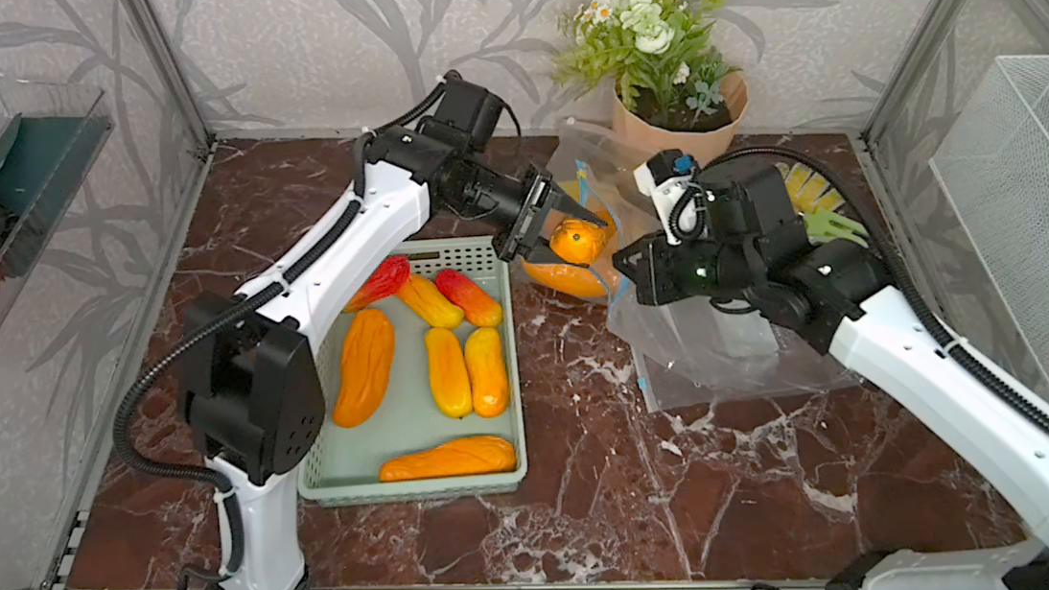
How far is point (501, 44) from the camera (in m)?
1.137
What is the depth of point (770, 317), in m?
0.566
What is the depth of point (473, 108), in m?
0.692
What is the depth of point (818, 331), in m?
0.542
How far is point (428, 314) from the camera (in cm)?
96.4
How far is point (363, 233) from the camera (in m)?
0.565
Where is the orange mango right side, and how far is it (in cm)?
(484, 354), 91.4 cm
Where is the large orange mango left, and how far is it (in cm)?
(367, 348), 90.5 cm
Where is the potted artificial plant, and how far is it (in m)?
(649, 43), 0.923 m
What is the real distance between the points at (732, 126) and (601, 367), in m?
0.384
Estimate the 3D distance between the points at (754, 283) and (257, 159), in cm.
89.5
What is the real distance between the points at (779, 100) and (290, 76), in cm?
84.1
